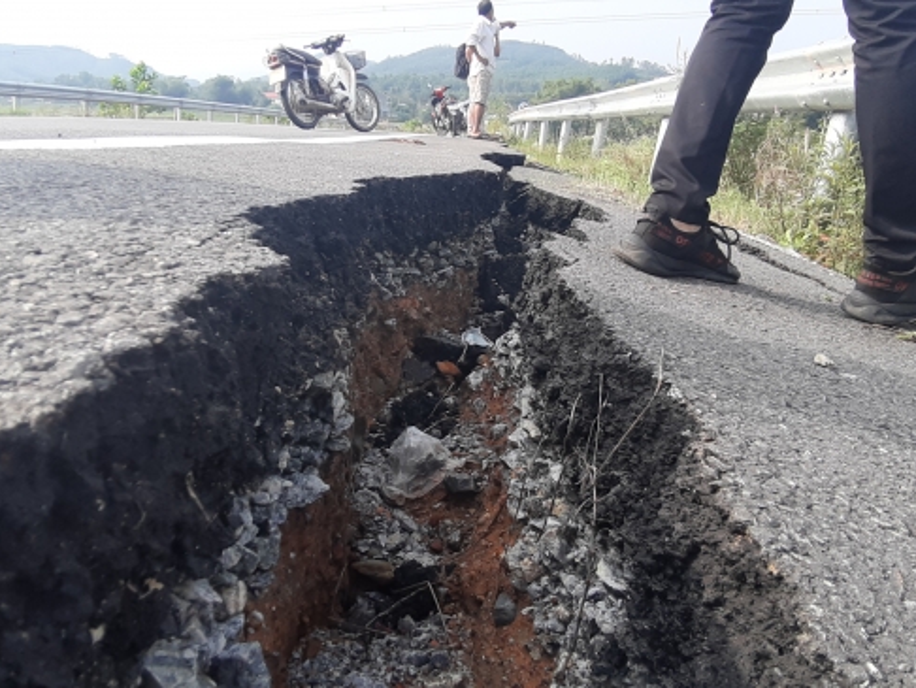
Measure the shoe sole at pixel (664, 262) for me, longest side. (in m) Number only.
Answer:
0.29
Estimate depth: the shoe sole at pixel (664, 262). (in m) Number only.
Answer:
2.11
